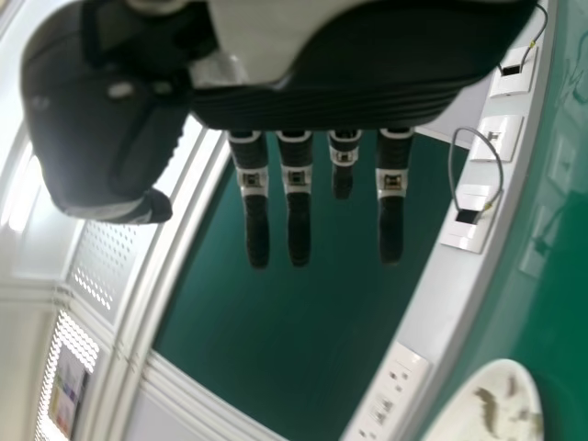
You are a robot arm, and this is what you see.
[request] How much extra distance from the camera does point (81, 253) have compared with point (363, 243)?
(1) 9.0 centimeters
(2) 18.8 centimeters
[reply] 2
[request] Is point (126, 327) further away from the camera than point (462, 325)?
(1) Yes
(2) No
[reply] 1
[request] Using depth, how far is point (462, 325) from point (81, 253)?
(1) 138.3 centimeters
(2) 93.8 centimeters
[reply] 2
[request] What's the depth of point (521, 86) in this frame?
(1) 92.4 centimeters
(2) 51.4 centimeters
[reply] 2
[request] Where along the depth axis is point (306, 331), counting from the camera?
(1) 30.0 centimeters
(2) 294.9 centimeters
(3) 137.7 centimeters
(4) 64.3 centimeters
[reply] 4
